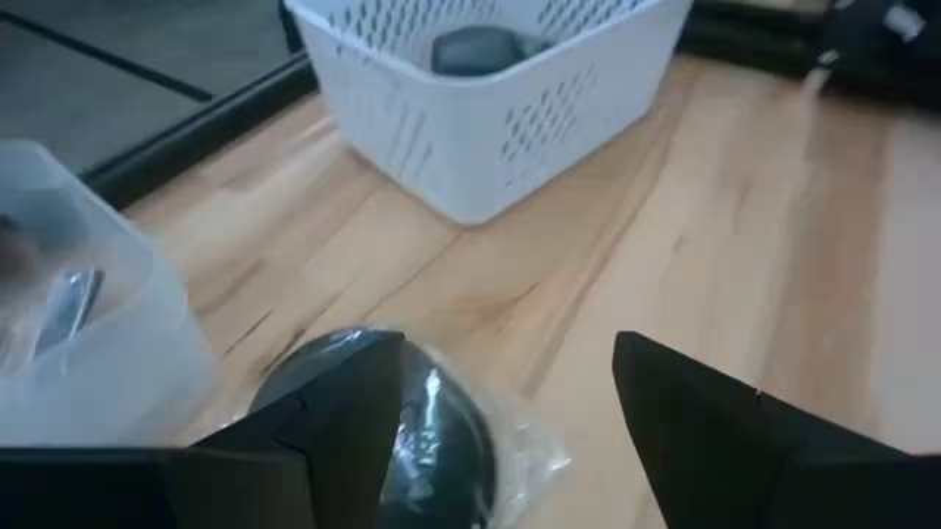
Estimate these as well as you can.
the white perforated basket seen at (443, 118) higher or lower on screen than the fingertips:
higher
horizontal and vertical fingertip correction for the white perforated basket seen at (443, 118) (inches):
left: 0.9; up: 1.8
